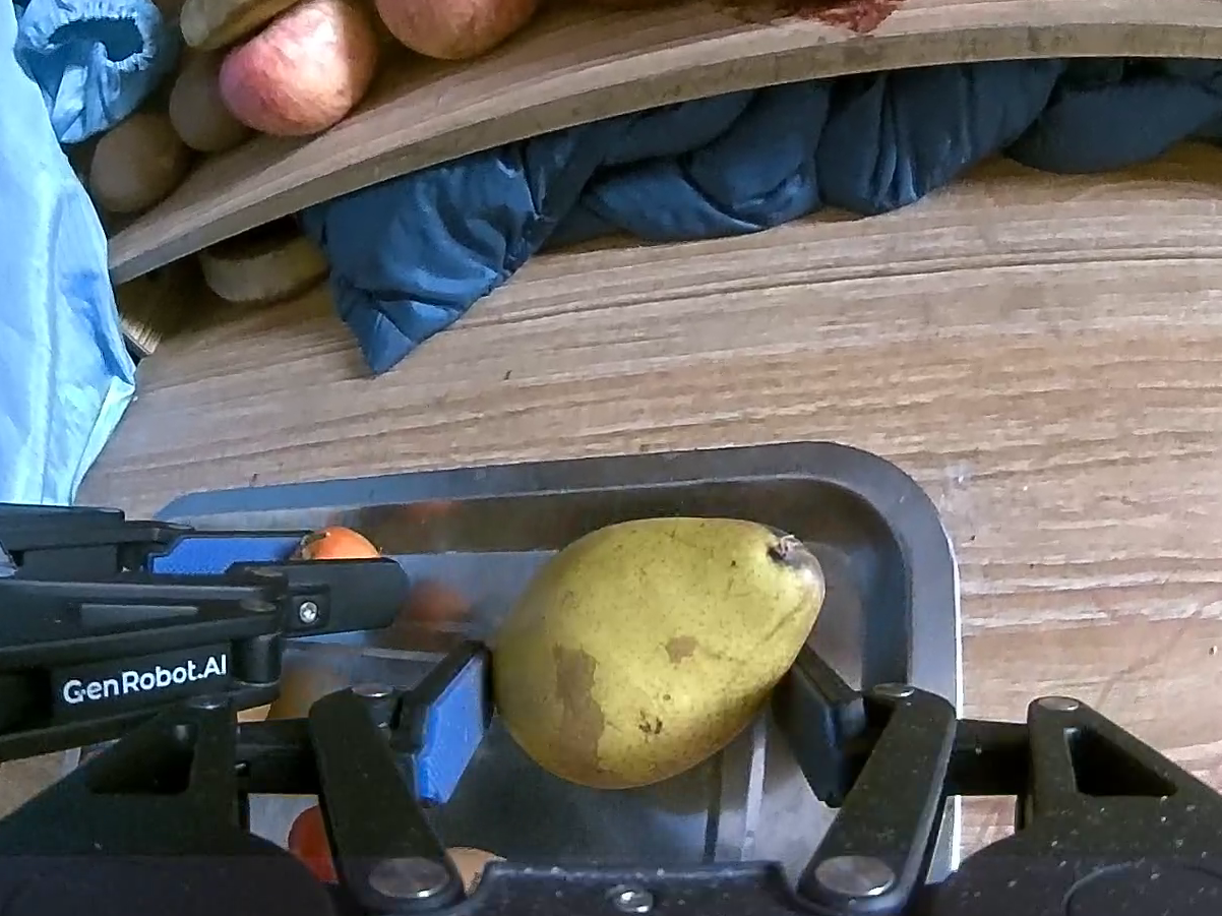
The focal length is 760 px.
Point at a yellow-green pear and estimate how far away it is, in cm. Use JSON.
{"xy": [654, 648], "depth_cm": 11.8}
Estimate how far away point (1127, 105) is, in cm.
18.3
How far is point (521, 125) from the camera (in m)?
0.226
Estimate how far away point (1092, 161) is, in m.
0.202
